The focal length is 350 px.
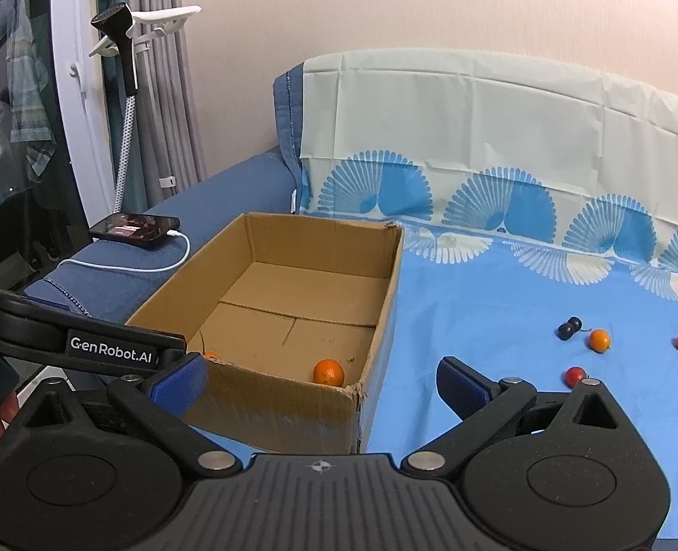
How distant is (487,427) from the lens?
6.8 centimetres

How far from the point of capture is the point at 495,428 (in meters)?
0.068

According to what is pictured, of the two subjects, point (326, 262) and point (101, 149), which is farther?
point (101, 149)

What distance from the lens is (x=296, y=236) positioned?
2.055 feet

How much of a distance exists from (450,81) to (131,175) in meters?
0.897

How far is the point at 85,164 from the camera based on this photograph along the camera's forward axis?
0.968 meters

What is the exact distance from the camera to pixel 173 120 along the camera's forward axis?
1.002 m

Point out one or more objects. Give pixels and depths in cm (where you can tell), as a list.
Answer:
- open cardboard box (387, 298)
- garment steamer (125, 50): 65.9 cm
- phone (134, 231): 48.4 cm
- red fruit (575, 375)

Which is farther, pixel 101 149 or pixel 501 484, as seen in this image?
pixel 101 149

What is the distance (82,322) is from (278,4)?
109.4 centimetres

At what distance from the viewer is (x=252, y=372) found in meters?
0.310

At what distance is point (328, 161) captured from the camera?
2.714 feet

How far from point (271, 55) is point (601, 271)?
106.5 cm

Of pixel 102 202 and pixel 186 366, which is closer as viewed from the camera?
pixel 186 366

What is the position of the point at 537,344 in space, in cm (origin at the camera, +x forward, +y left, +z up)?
(49.7, -31.6, -11.0)

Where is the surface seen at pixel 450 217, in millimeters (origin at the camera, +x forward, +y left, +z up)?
(791, -258, 133)

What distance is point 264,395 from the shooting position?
32.3 cm

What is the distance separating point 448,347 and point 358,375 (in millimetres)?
158
